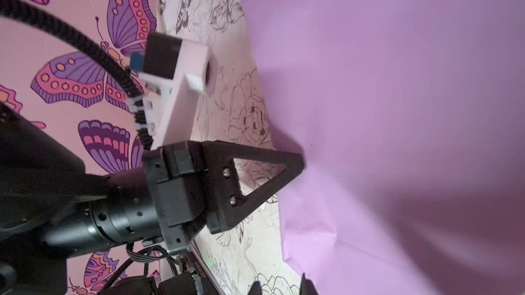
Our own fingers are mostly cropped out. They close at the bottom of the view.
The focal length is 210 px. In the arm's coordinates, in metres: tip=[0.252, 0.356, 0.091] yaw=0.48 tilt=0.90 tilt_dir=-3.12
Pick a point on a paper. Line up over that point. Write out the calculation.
Paper: at (421, 95)
Where the gripper would land: (357, 243)
Gap right in the image ≈ 0.035 m
Gap up in the image ≈ 0.086 m
Image right, in the arm's axes = (cos(yaw), sin(yaw)) = (cos(0.48), sin(0.48)) = (0.887, 0.462)
Image up, in the arm's axes = (-sin(yaw), cos(yaw)) = (-0.462, 0.887)
Move = gap right × image right + gap up × image up = 0.035 × (0.887, 0.462) + 0.086 × (-0.462, 0.887) = (-0.009, 0.092) m
New position = tip + move = (0.252, 0.356) + (-0.009, 0.092) = (0.243, 0.448) m
Distance to move = √((-0.009)² + 0.092²) = 0.092 m
Lined up before moving (within 0.02 m)? 0.092 ≥ 0.02, so no
